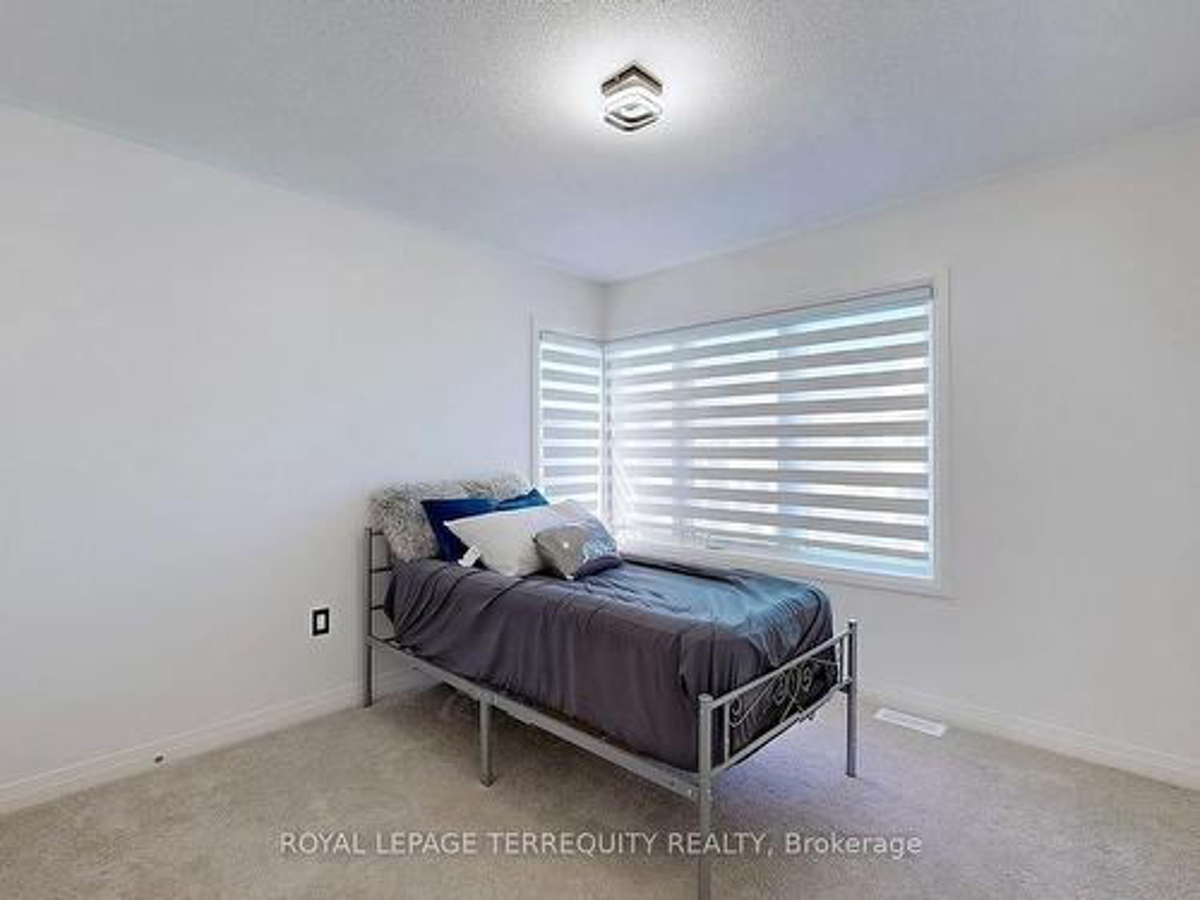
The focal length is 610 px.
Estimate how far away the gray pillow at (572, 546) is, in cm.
267.4
